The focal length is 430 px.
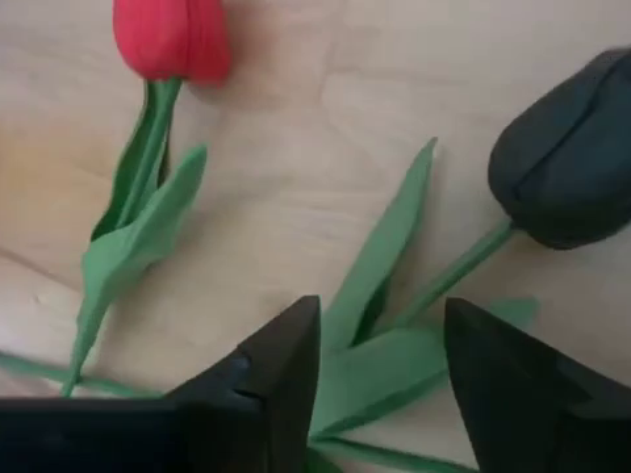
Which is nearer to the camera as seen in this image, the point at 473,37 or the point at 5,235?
the point at 473,37

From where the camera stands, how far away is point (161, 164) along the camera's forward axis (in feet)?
0.536

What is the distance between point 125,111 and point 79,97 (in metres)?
0.028

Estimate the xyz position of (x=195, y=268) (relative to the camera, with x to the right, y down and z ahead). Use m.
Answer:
(-0.045, 0.012, 0.163)

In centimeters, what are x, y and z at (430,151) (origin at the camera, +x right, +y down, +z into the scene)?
(3.4, -2.5, 12.4)

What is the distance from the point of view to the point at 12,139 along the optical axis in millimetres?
206

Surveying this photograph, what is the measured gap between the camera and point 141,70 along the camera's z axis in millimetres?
142

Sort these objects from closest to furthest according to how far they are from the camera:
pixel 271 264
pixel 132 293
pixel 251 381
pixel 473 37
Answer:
pixel 251 381 < pixel 473 37 < pixel 271 264 < pixel 132 293

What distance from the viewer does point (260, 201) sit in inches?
5.90

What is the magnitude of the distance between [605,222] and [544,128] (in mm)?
25

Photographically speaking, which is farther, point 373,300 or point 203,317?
point 203,317

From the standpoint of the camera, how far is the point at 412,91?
0.416 feet

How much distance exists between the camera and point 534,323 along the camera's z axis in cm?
11.3

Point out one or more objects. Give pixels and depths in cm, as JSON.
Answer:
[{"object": "near-black tulip", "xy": [600, 125], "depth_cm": 8.2}]

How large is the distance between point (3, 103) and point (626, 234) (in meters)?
0.257

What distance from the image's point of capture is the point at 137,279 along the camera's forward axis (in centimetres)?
17.5

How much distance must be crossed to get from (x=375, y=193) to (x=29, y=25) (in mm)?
181

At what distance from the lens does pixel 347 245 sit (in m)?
0.136
